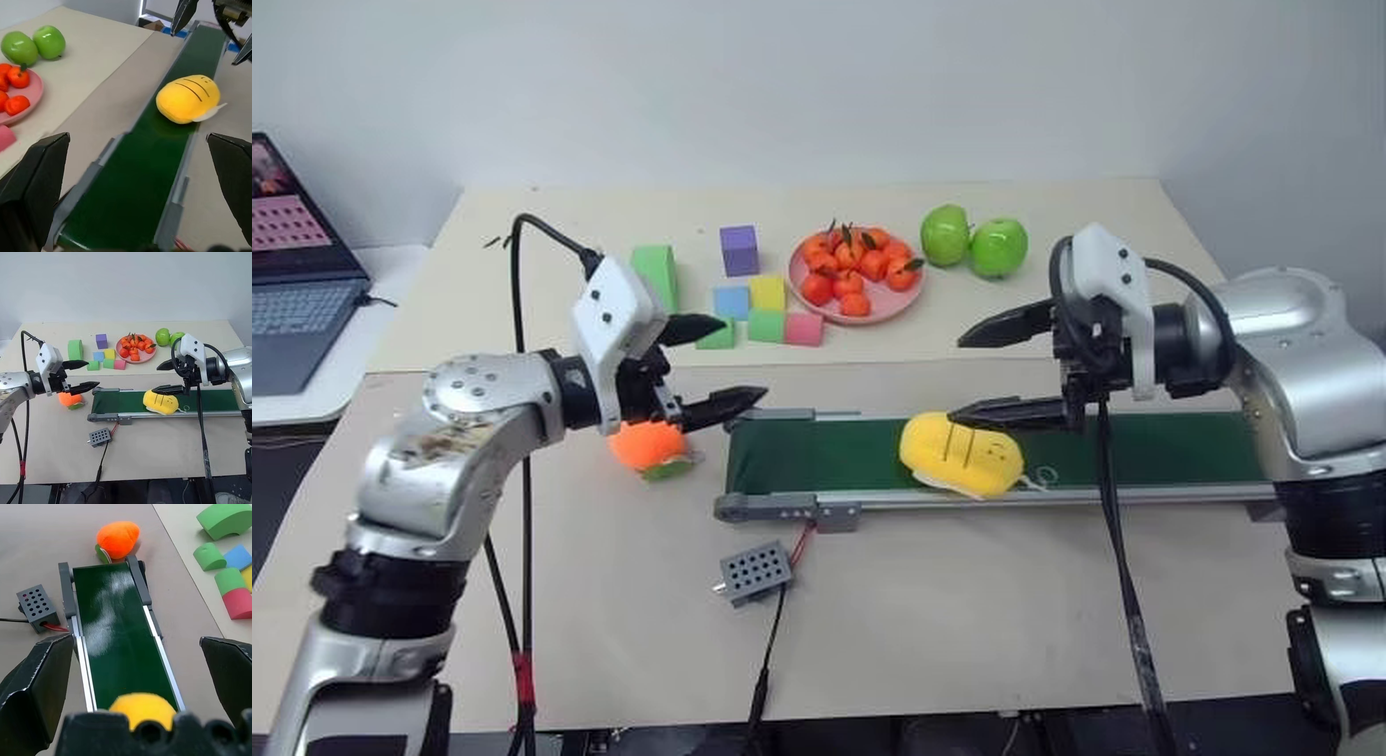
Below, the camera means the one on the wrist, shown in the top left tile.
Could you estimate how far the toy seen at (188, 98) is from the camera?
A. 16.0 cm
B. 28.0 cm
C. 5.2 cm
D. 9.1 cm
B
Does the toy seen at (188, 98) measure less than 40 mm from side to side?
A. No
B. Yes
A
